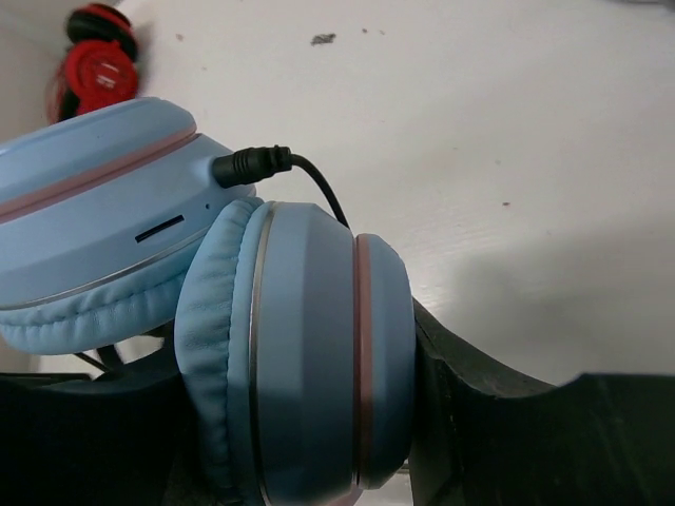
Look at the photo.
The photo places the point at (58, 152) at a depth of 10.4 cm.
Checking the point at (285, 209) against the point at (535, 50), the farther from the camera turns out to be the point at (535, 50).
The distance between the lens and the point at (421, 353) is 9.6 cm.
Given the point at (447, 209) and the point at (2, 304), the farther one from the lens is the point at (447, 209).
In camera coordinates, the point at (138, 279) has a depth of 10.5 cm.
